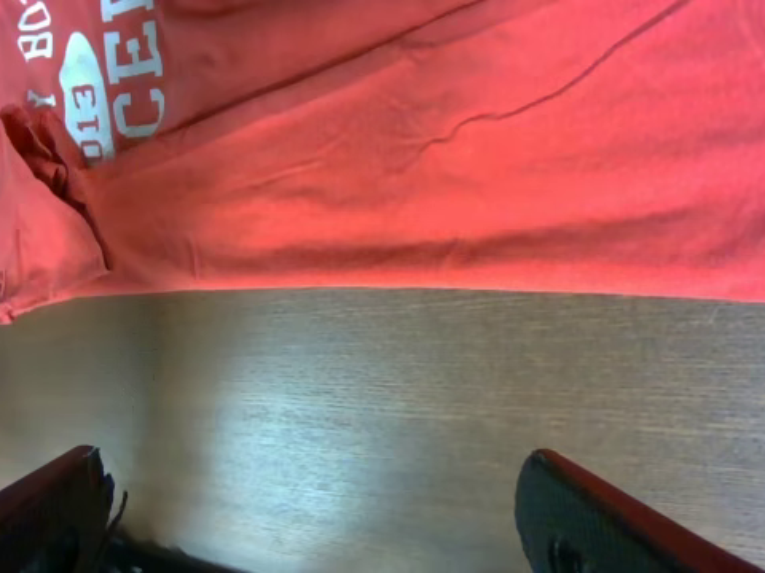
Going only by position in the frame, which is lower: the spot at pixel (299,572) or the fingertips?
the spot at pixel (299,572)

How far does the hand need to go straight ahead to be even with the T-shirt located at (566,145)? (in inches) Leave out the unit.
5.7

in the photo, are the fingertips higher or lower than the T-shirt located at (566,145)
lower

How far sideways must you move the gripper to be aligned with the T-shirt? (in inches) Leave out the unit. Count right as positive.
4.1

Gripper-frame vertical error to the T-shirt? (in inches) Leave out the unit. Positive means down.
-1.4

